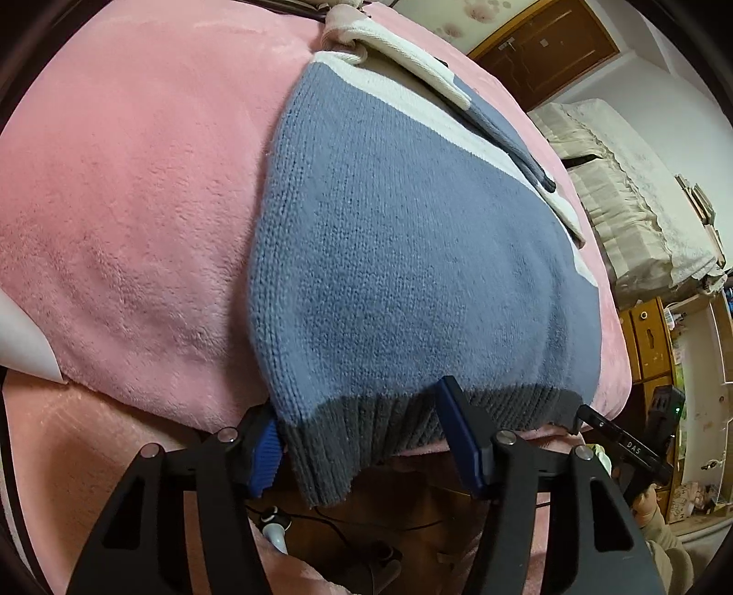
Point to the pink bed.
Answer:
(138, 205)

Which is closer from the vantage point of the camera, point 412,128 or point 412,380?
point 412,380

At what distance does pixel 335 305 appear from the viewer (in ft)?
0.31

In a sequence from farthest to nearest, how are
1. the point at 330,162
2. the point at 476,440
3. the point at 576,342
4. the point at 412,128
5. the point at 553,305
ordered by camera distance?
the point at 576,342
the point at 553,305
the point at 412,128
the point at 330,162
the point at 476,440

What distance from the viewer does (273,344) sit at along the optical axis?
78 mm

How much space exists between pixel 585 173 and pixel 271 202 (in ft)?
5.67

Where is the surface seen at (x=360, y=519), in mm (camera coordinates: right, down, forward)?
(-10, 544, 588)

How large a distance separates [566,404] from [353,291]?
23.2 cm

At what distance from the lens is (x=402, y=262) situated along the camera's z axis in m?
0.11

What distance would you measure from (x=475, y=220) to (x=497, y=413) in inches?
4.35

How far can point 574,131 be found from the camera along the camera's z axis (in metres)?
1.13

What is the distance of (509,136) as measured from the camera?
264 mm

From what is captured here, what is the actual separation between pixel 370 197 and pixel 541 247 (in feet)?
0.47

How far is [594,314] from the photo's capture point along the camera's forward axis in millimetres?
261

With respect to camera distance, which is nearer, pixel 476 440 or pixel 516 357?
pixel 476 440

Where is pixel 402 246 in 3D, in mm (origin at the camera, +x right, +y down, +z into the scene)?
(15, -26, 111)

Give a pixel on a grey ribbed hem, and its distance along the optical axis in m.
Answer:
[330, 449], 0.087 m

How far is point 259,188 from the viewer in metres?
0.09

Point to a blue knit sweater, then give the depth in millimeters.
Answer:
[412,251], 114 millimeters

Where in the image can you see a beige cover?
(642, 219)

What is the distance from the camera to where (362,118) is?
118mm
